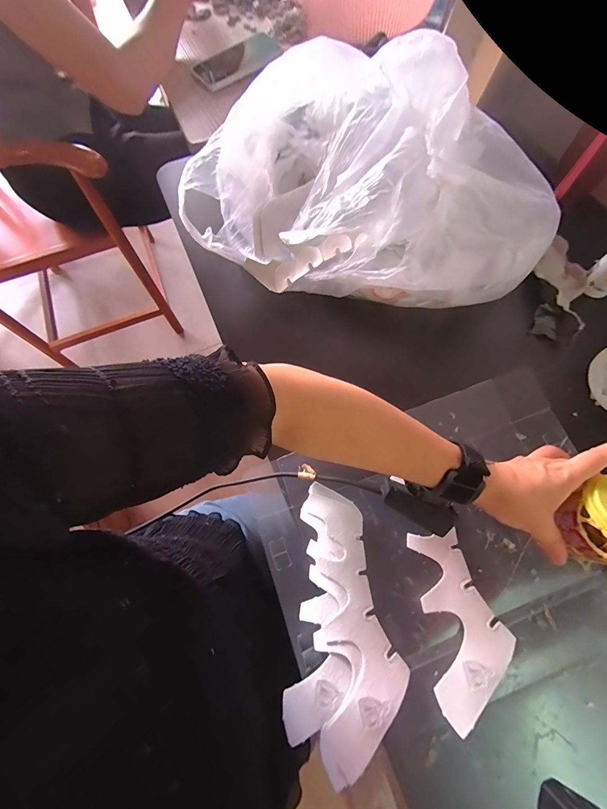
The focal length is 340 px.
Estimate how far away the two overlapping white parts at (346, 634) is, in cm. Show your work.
Opposite edges: (361, 514), (336, 791)
True size ≈ 26.1 cm
Size in the image = √((361 - 336)² + (791 - 514)²) = 278 px
Depth = focal length · true size / size in the image = 340 · 26.1 / 278 = 31.9 cm
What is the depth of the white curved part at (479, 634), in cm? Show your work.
Opposite edges: (426, 536), (463, 739)
True size ≈ 19.5 cm
Size in the image = √((463 - 426)² + (739 - 536)²) = 206 px
Depth = focal length · true size / size in the image = 340 · 19.5 / 206 = 32.2 cm
